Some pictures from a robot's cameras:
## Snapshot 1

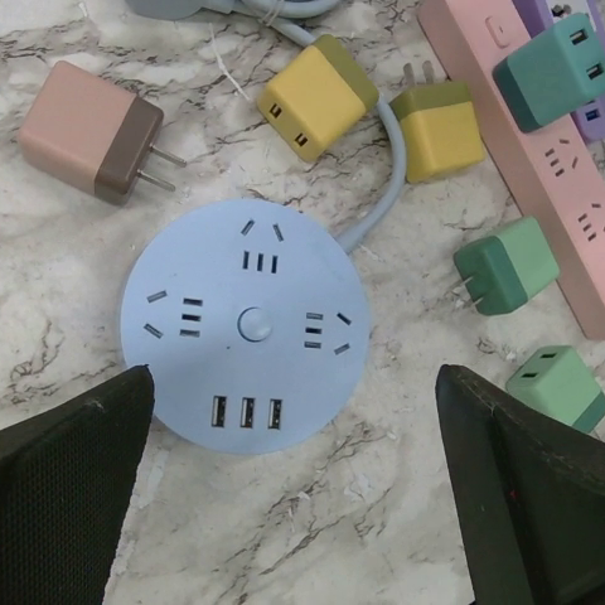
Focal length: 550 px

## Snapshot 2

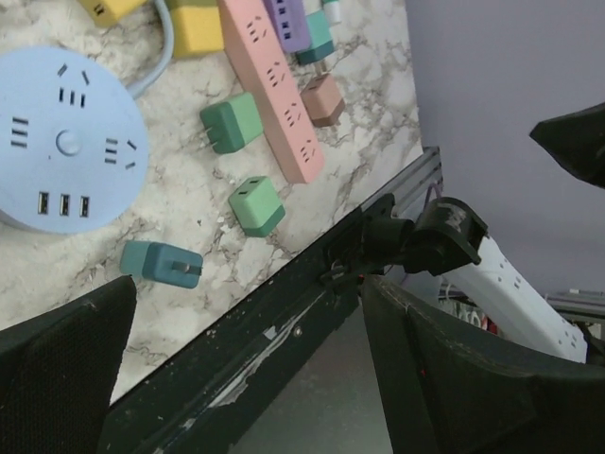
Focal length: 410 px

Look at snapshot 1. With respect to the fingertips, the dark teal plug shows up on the right side of the frame.
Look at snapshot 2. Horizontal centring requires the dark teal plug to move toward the right.
